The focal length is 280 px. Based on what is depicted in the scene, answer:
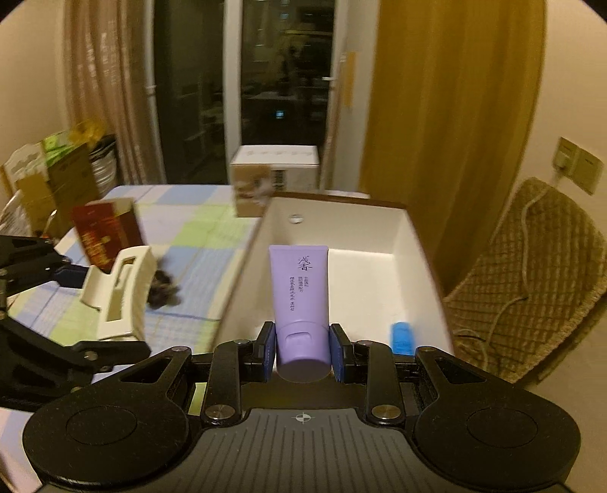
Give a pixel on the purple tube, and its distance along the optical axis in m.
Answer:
(300, 288), 0.148 m

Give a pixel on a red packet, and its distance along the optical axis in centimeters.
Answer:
(103, 235), 38.1 centimeters

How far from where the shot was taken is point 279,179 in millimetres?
580

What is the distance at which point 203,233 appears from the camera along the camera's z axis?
587mm

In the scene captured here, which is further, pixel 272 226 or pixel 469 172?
pixel 469 172

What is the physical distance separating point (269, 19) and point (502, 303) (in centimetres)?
187.7

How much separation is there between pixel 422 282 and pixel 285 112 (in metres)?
1.689

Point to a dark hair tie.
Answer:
(161, 290)

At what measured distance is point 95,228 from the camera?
370 mm

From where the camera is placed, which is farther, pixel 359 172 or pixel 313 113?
pixel 313 113

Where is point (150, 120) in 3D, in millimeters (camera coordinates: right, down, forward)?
(-1019, -947, 1534)

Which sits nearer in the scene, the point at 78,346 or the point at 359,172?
the point at 78,346

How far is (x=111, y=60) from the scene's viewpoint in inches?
40.86

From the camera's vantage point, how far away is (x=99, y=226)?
370mm

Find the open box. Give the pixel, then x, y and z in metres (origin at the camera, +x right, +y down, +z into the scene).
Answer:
(379, 273), at (0.142, 0.021, 0.512)

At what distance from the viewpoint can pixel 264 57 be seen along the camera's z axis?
1438mm

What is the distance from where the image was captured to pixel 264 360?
9.9 centimetres

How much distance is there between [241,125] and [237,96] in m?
0.211

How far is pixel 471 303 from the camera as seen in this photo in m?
0.785

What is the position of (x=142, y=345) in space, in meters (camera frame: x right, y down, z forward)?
(-0.103, 0.054, 0.157)

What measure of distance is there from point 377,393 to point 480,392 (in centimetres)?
2.7

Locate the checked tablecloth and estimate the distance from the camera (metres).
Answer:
(197,231), 0.592 metres
